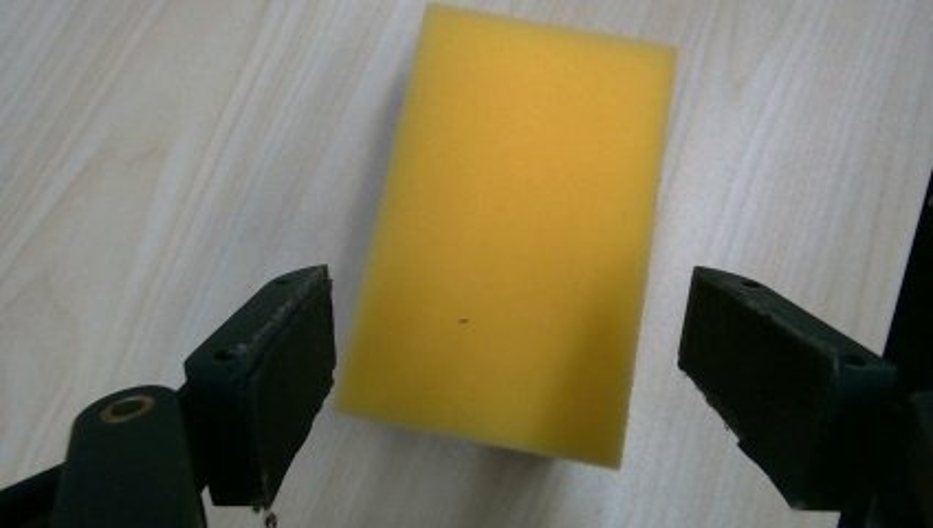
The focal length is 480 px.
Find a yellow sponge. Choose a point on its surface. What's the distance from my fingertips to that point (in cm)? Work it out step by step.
Where the fingertips would meet: at (507, 295), depth ~ 11.4 cm
Yellow sponge: at (494, 337), depth ~ 11.5 cm
Ahead = object depth - fingertip depth = 11.5 - 11.4 = 0.1 cm
Right of the fingertips ~ -0.3 cm
Down from the fingertips ~ 1.0 cm
Straight-line distance = sqrt(ahead**2 + right**2 + down**2) = sqrt(0.1**2 + (-0.3)**2 + 1.0**2) = 1.0 cm
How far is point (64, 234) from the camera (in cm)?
15.3
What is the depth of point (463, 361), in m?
0.114
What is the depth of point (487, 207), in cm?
11.9
